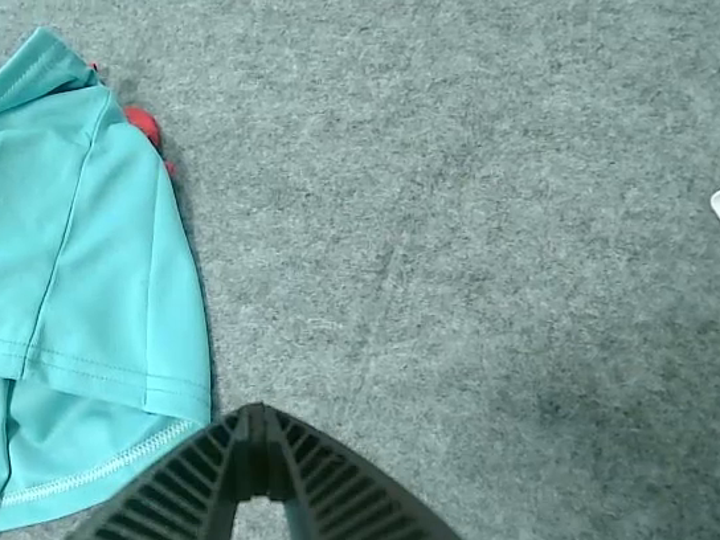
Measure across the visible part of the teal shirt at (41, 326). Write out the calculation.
Actual span ≈ 23.6 cm
Edges: (28, 38), (51, 519)
Span in the image = sqrt((51 - 28)^2 + (519 - 38)^2) = 482 px
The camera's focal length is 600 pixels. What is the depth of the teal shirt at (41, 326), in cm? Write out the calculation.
Distance from the camera = focal length * actual span / span in the image = 600 * 23.6 / 482 = 29.4 cm
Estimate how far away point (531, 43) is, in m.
0.302
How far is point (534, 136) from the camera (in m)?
0.287
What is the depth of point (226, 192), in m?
0.320
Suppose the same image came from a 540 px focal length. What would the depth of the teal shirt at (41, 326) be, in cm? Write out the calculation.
Distance from the camera = focal length * actual span / span in the image = 540 * 23.6 / 482 = 26.4 cm
